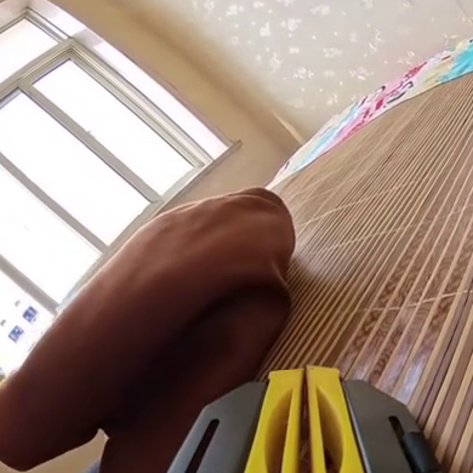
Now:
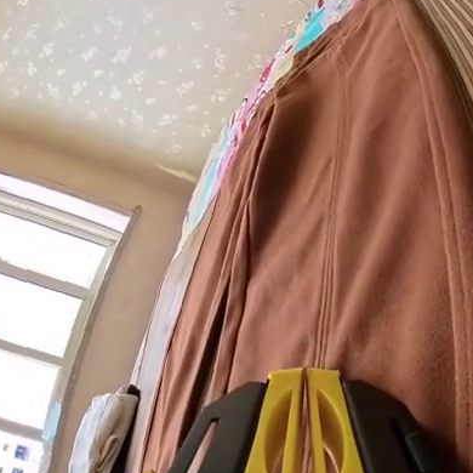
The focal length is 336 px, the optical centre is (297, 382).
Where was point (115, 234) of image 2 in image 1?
[207, 158]
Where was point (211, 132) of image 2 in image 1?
[337, 104]
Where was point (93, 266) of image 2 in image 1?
[174, 177]
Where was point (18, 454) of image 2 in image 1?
[27, 314]
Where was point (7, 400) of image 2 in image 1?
[39, 263]
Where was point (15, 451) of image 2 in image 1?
[24, 311]
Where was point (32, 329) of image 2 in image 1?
[91, 208]
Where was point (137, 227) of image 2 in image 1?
[231, 159]
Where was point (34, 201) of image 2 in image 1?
[145, 96]
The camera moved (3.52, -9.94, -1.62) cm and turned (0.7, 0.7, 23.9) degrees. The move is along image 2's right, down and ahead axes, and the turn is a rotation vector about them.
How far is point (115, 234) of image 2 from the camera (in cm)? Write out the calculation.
Match in image 1: (207, 158)
Lens distortion: too large to triangulate
Estimated depth ≈ 177.5 cm
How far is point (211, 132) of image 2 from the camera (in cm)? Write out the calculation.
Match in image 1: (337, 104)
Lens distortion: too large to triangulate
Estimated depth ≈ 139.8 cm
